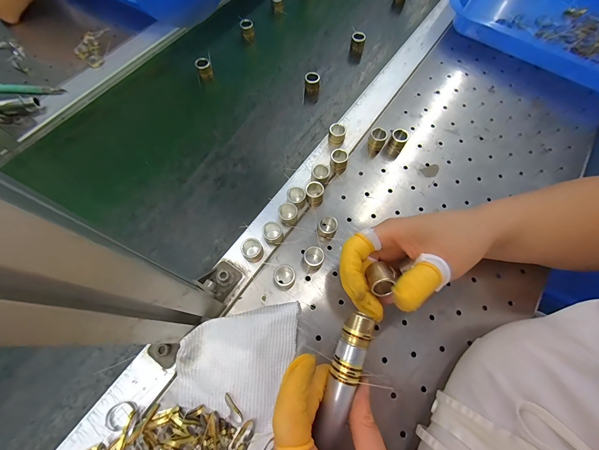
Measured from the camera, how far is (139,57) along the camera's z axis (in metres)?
0.412

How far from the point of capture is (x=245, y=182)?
12.77 inches

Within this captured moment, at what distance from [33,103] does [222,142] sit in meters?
0.253

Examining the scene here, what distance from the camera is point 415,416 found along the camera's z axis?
0.233m

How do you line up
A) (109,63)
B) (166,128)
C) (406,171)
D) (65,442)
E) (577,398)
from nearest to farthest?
(577,398)
(65,442)
(406,171)
(166,128)
(109,63)

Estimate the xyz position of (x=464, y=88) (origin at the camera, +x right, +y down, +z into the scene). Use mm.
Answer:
(240, -198, 388)

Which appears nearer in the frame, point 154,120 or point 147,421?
point 147,421

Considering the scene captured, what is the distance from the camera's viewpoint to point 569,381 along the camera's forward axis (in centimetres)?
16.3

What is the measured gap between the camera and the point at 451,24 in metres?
0.433

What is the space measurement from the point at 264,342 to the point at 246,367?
0.080 ft

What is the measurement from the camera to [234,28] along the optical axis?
0.431 m

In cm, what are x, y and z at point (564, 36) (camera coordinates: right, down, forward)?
(42.7, -30.3, 43.1)

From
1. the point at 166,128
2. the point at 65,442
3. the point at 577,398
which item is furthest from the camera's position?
the point at 166,128

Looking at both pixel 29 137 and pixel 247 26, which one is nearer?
pixel 29 137

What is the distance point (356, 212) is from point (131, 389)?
0.273 meters

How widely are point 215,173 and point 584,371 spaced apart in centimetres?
35.7

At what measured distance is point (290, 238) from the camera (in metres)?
0.290

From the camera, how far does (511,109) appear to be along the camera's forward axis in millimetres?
377

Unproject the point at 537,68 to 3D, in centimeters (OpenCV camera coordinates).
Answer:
(36.4, -23.8, 40.8)

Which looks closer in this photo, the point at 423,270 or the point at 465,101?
the point at 423,270

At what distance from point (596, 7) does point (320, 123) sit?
0.554 m

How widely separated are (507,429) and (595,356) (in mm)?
70

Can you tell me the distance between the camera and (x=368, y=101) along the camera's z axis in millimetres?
368
